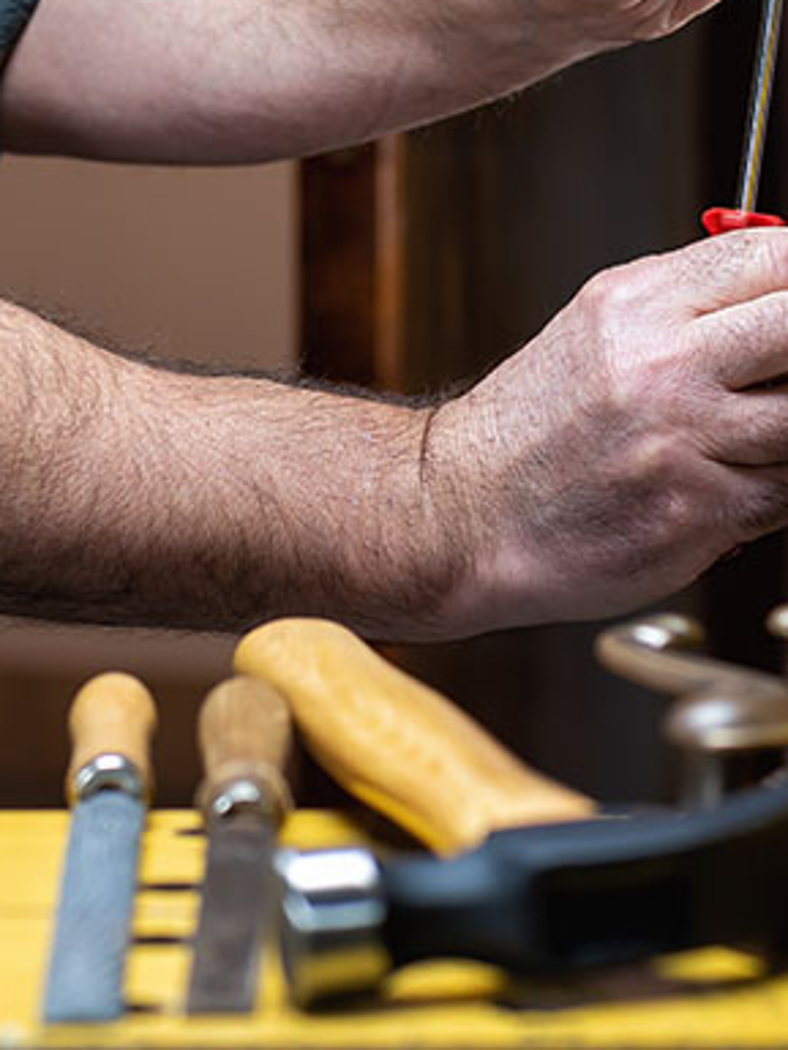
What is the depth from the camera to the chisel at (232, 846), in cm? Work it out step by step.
Edges: (247, 675), (232, 1013)
Physical size across the line of sight ≈ 8.4 cm
Apparent size = √((247 − 232)² + (1013 − 675)²) = 338 px
Focal length ≈ 5630 px
Depth = focal length × physical size ÷ apparent size = 5630 × 8.4 ÷ 338 = 139.9 cm
